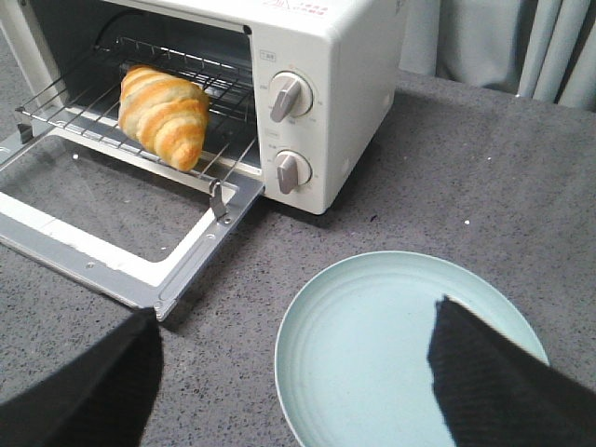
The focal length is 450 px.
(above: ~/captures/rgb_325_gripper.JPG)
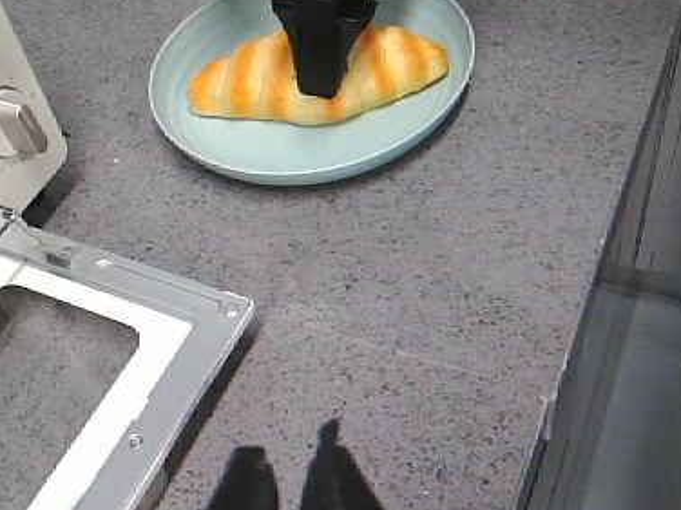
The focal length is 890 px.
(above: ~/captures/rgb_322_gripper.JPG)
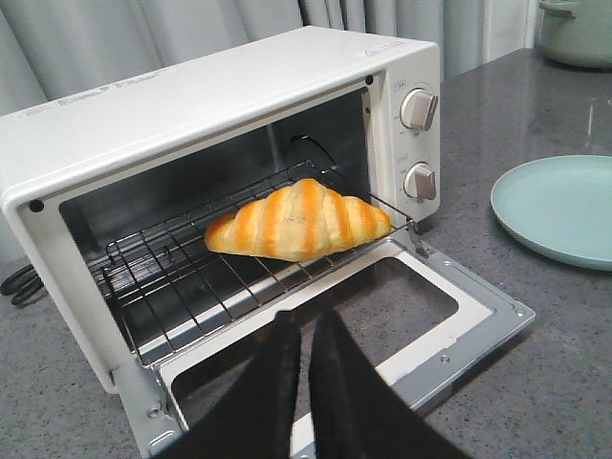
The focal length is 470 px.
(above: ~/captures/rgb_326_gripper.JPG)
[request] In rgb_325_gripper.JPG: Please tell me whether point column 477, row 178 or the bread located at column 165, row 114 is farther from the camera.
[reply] point column 477, row 178
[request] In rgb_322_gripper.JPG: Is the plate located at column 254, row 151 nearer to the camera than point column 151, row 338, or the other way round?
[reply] point column 151, row 338
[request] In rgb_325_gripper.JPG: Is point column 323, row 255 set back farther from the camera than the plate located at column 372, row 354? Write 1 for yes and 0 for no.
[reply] 1
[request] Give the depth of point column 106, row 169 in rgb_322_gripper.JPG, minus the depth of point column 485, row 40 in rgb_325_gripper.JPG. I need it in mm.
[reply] -87
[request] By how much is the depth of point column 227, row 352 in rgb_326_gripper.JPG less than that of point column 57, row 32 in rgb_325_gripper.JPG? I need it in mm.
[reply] 68
